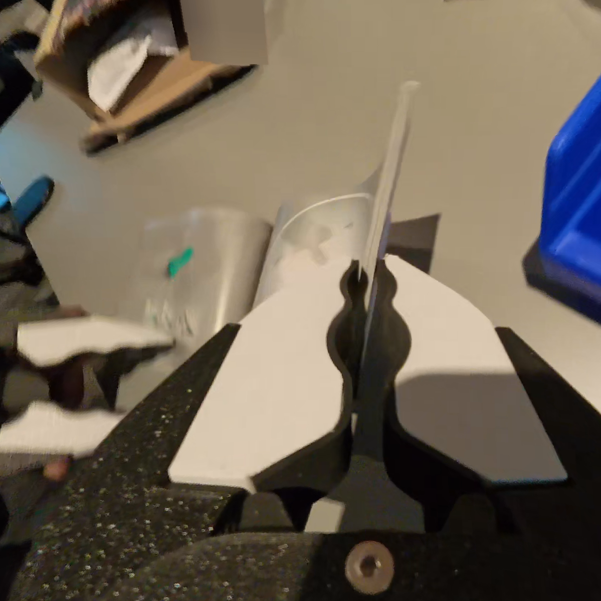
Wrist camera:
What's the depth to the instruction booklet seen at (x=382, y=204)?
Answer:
Maybe 135 mm.
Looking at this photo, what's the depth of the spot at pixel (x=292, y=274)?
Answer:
216 mm, roughly.
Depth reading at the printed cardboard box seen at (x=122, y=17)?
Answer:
The printed cardboard box seen at (x=122, y=17) sits about 571 mm away.
